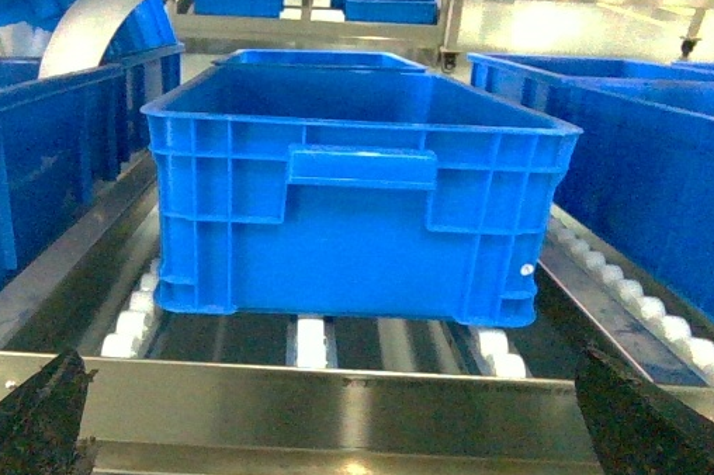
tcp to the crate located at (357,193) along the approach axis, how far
29.2 cm

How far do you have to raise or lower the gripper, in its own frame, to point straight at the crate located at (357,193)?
down by 10.8 cm

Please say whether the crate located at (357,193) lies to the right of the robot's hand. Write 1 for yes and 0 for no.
1

